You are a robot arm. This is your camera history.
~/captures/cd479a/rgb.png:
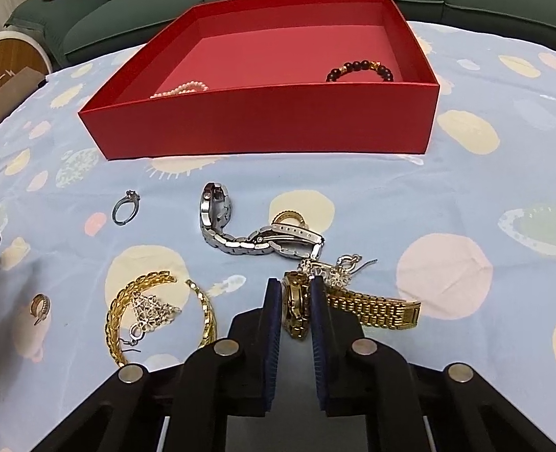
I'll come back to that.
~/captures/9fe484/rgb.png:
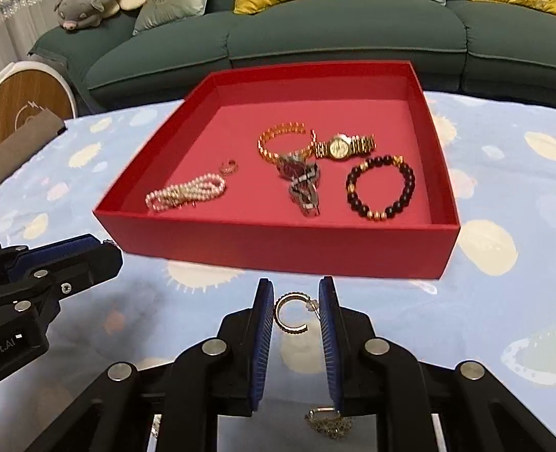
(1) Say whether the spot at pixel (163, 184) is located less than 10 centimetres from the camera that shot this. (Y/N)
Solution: N
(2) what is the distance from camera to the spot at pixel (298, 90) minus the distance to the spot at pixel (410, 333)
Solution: 18.7 centimetres
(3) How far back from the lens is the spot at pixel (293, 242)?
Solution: 17.2 centimetres
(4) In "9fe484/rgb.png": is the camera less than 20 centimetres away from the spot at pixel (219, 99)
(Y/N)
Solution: N
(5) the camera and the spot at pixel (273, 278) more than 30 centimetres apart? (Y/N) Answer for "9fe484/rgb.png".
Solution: N
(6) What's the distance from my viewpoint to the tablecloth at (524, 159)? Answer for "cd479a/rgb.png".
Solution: 15.8 centimetres
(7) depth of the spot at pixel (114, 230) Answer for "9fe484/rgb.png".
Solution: 21.3 centimetres
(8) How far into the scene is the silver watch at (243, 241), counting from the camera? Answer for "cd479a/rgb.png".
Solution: 15.1 centimetres
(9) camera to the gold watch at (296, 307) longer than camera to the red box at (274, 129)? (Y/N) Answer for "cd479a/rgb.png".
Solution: N
